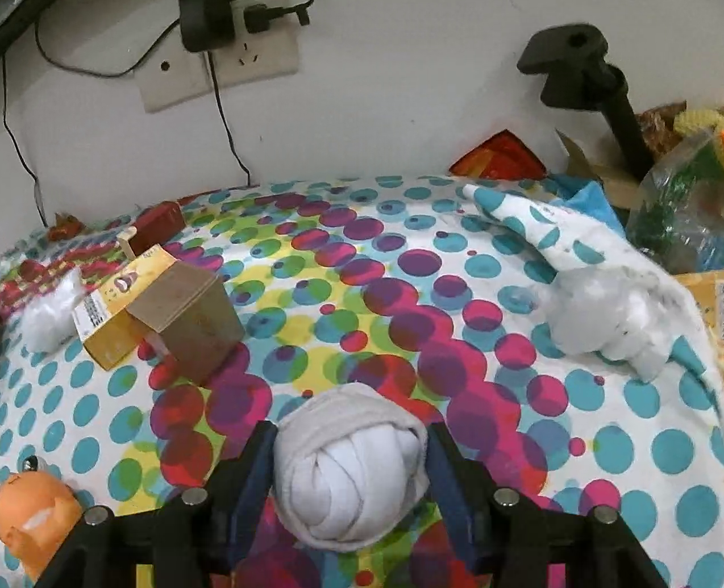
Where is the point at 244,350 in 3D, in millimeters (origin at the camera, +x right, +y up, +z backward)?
(-65, -30, -184)

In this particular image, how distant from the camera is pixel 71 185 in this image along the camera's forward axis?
341 mm

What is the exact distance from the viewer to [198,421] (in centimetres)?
15.2

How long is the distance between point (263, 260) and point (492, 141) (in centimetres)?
22.5

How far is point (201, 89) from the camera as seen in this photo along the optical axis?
27.2 cm

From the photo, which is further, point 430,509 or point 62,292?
point 62,292

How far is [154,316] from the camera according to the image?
0.482ft

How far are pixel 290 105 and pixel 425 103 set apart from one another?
124 millimetres

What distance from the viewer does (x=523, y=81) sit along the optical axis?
0.824 feet

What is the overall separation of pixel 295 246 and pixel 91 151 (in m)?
0.325

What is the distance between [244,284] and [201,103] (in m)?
0.212

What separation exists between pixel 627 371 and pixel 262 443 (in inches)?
7.19

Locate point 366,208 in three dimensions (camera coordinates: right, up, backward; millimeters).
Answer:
(4, 72, -285)

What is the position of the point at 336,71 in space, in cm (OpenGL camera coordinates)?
(-2.0, 20.1, -26.7)

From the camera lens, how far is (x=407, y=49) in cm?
24.7

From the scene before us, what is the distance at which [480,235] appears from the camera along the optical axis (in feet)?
0.797

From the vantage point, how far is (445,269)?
21.7cm

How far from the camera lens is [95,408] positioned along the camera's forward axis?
0.525 ft

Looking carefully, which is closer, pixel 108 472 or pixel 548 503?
pixel 548 503

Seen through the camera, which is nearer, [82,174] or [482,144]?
[482,144]

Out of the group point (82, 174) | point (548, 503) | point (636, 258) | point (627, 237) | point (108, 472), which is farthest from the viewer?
point (82, 174)

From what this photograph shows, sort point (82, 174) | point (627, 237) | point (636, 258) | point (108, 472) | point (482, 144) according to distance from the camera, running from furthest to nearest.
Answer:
point (82, 174) > point (482, 144) > point (627, 237) > point (636, 258) > point (108, 472)

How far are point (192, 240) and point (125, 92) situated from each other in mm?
203
